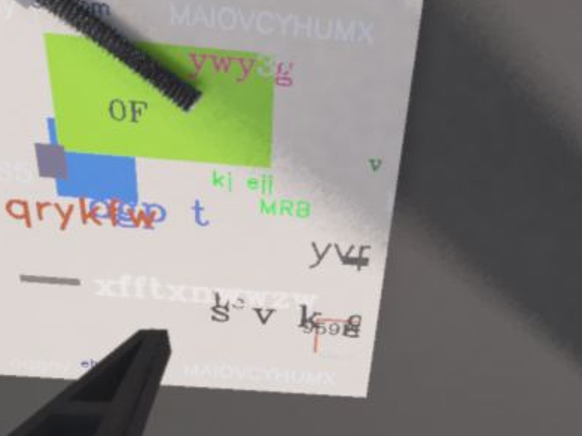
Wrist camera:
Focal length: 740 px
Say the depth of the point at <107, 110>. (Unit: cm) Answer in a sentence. Seen from the camera, the point at <107, 110> lies at a depth of 21.4 centimeters.
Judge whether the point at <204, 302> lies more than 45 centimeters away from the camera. No
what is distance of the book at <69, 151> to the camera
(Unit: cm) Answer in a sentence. The image puts the book at <69, 151> at a depth of 22.2 centimeters.
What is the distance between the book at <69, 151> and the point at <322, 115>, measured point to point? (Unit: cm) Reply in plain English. Straight-line distance, the book at <69, 151> to the point at <322, 115>: 7.4 centimeters.
